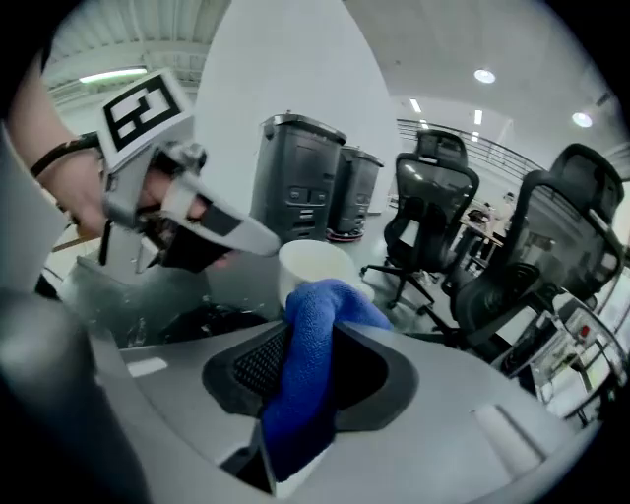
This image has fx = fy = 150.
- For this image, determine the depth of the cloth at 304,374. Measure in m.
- About 0.075 m.
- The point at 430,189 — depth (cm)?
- It's 65.1 cm away.
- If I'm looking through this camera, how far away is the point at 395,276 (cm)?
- Around 130.6 cm.
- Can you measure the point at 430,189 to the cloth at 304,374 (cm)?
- Around 94.8 cm, point to point.
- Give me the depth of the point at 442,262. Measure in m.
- Close to 0.726 m.
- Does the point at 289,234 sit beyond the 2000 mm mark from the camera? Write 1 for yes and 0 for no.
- 0
